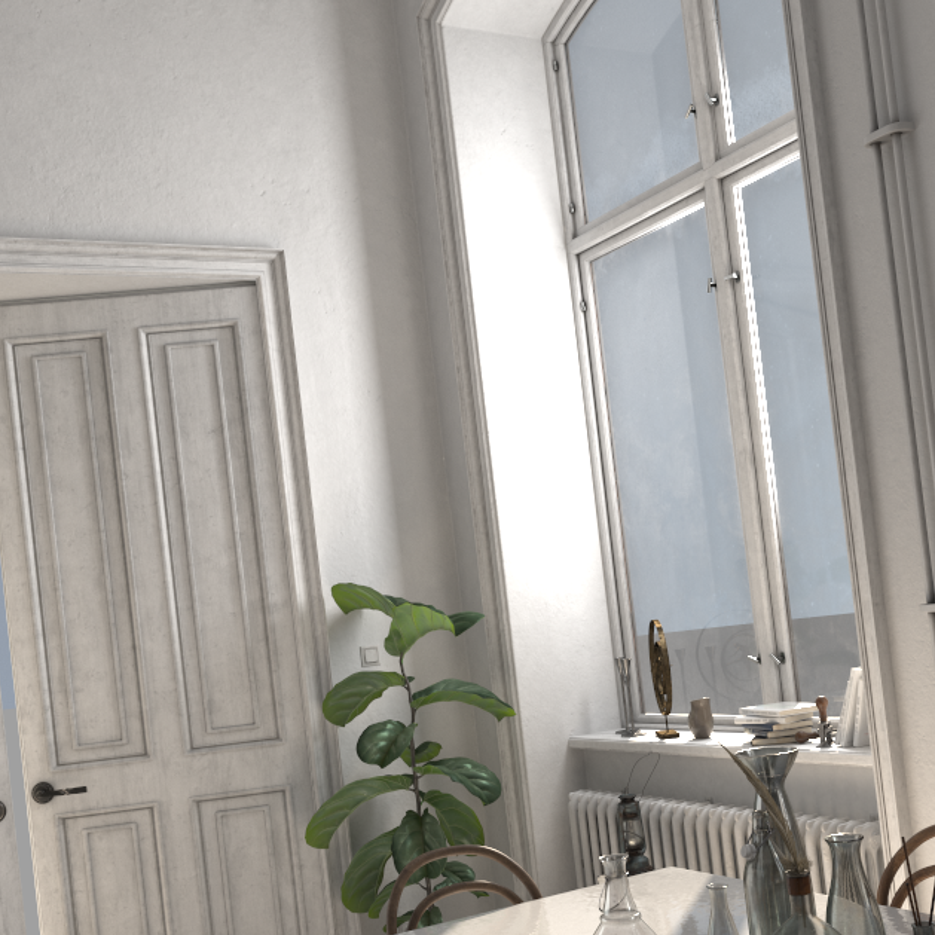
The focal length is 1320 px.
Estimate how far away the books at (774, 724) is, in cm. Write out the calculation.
Endpoints: (734, 723), (812, 724)
Physical span ≈ 25.3 cm
Span in pixels = √((812 − 734)² + (724 − 723)²) = 78 px
Depth = focal length × physical span ÷ span in pixels = 1320 × 25.3 ÷ 78 = 428.2 cm
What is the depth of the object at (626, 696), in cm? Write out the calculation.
Endpoints: (625, 656), (627, 737)
Physical span ≈ 30.9 cm
Span in pixels = √((627 − 625)² + (737 − 656)²) = 81 px
Depth = focal length × physical span ÷ span in pixels = 1320 × 30.9 ÷ 81 = 503.6 cm
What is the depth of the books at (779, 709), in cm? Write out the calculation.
Endpoints: (739, 710), (818, 710)
Physical span ≈ 25.6 cm
Span in pixels = 818 − 739 = 79 px
Depth = focal length × physical span ÷ span in pixels = 1320 × 25.6 ÷ 79 = 427.7 cm
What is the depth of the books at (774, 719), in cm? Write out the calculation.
Endpoints: (733, 720), (815, 718)
Physical span ≈ 26.6 cm
Span in pixels = √((815 − 733)² + (720 − 718)²) = 82 px
Depth = focal length × physical span ÷ span in pixels = 1320 × 26.6 ÷ 82 = 428.2 cm
